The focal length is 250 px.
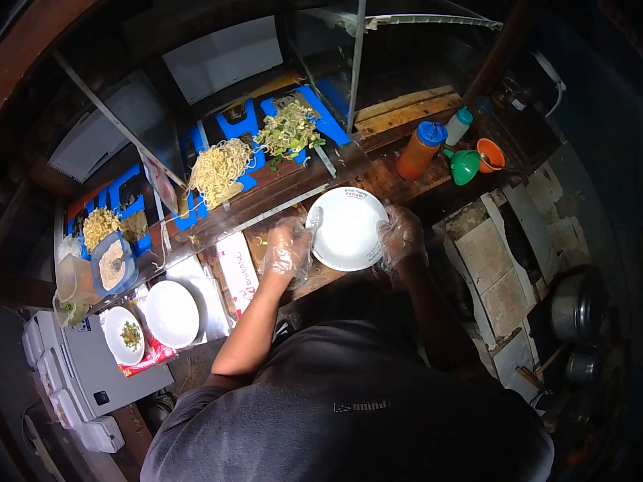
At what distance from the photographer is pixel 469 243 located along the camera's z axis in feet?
2.917

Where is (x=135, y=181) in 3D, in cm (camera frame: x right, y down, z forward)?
(-46.8, -15.0, 48.2)

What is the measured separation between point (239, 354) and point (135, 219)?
38.9 centimetres

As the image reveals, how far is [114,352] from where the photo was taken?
1.551 feet

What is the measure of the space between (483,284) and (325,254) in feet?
2.511

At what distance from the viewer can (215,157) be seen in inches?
16.69

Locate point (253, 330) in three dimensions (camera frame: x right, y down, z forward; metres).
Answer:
(-0.112, 0.148, 0.379)

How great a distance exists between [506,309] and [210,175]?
1.149m

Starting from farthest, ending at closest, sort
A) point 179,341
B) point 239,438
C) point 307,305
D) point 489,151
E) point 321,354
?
point 307,305
point 489,151
point 179,341
point 321,354
point 239,438

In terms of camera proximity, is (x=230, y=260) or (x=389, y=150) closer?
(x=230, y=260)

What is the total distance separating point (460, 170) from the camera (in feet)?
1.976

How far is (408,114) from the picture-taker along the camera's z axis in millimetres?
525

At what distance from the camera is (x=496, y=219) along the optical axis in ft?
3.001

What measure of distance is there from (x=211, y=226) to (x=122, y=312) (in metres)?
0.408

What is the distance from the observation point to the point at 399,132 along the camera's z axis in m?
0.551

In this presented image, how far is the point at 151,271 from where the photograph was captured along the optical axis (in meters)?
0.424

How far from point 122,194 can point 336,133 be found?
21.52 inches

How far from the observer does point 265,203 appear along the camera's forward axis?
0.466 metres

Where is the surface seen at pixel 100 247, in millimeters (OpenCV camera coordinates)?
(-490, 17, 389)

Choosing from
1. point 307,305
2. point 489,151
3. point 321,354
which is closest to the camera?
point 321,354

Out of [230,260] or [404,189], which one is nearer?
[230,260]

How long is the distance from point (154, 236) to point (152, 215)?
0.177 ft
